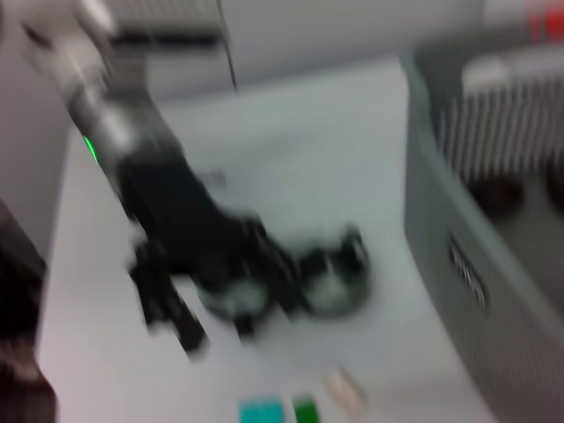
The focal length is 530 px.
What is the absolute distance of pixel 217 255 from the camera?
34.5cm

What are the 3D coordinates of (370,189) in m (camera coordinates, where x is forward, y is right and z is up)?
(0.574, 0.089, 0.026)

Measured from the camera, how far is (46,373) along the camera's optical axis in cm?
45.6

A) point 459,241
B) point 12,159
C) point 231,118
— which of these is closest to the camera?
point 459,241

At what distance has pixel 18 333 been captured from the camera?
1431 millimetres

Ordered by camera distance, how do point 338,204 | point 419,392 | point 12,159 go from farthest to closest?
point 12,159, point 338,204, point 419,392

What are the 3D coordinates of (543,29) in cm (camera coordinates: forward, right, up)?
(44.3, 21.0, 15.2)

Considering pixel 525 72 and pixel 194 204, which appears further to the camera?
pixel 525 72

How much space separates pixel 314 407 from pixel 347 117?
388 mm

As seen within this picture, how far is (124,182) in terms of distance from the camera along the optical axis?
36.6 centimetres

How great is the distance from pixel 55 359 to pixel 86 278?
3.51 inches

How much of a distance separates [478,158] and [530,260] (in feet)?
0.37

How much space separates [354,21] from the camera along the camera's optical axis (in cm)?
77.0

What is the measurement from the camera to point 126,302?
1.643 ft

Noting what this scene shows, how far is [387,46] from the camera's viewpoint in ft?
2.65

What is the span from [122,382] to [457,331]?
27.0 centimetres

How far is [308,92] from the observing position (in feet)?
2.40

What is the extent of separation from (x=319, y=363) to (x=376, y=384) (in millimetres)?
48

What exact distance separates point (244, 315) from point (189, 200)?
0.409ft

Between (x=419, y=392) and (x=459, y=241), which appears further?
(x=419, y=392)

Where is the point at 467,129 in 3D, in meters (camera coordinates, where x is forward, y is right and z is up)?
(0.502, 0.168, 0.079)

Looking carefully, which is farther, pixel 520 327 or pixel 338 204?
pixel 338 204

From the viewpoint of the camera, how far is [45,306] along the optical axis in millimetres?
509
